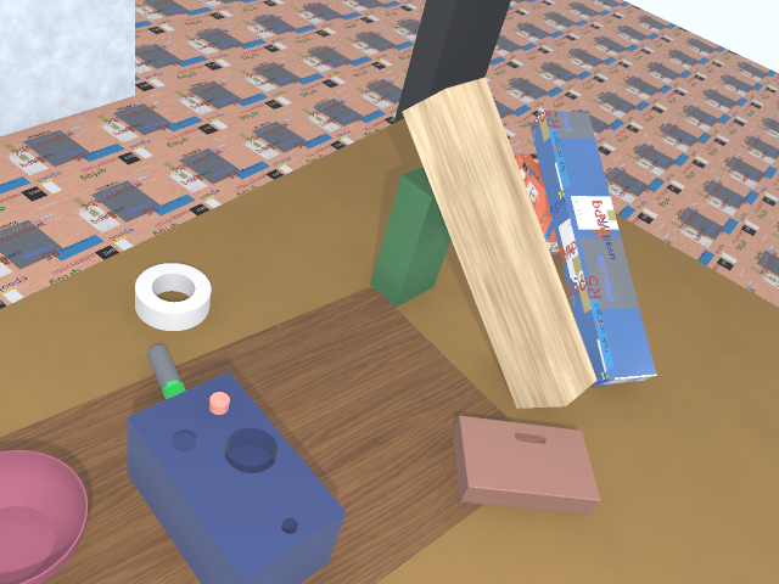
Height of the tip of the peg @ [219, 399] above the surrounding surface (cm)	0.7
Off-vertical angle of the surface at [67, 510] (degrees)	43
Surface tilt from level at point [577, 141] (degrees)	27
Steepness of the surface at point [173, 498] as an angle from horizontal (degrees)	90
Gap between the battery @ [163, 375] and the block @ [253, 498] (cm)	2.5
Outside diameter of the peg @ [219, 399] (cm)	1.2
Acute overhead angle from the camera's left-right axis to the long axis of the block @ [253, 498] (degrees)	48
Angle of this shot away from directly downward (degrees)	49
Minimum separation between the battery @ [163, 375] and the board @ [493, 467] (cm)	19.0
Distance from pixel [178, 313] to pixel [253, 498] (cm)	19.2
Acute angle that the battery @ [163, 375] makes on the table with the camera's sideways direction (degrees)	60
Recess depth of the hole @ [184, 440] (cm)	0.3
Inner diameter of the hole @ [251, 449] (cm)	3.1
